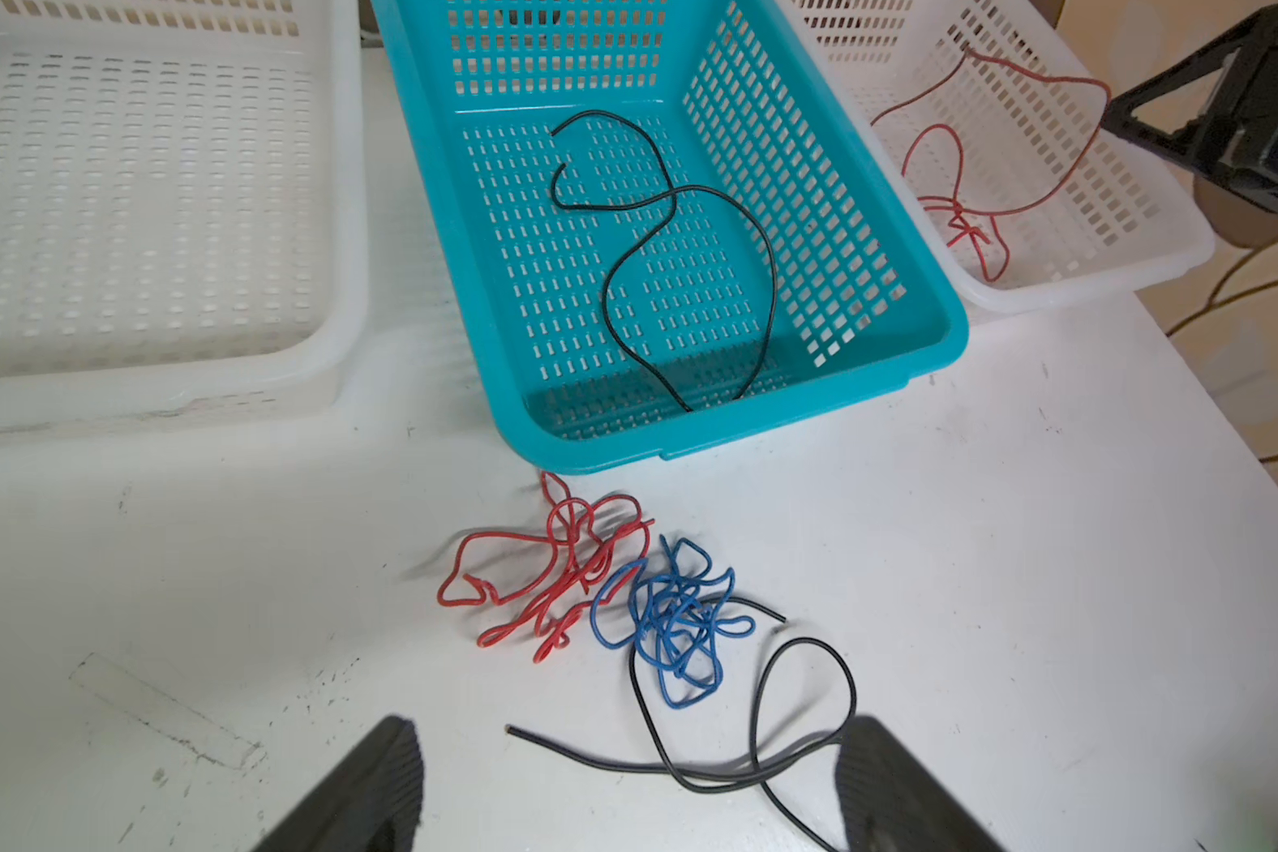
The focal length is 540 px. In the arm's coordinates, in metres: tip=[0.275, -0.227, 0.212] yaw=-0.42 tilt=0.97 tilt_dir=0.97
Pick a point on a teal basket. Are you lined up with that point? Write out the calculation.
Teal basket: pixel (516, 40)
Where the gripper would land if lowered straight down: (529, 743)
Offset right in the image ≈ -0.051 m
Offset up in the image ≈ 0.422 m
Image right, in the arm's axes = (cos(yaw), sin(yaw)) = (cos(-0.42), sin(-0.42)) = (0.913, -0.408)
Image up, in the arm's axes = (-sin(yaw), cos(yaw)) = (0.408, 0.913)
Move = offset right × image right + offset up × image up = -0.051 × (0.913, -0.408) + 0.422 × (0.408, 0.913) = (0.126, 0.406) m
Goal = tip + move = (0.275, -0.227) + (0.126, 0.406) = (0.401, 0.179) m
Length of the move = √(0.126² + 0.406²) = 0.425 m
Lined up (within 0.02 m)? 0.425 ≥ 0.02, so no
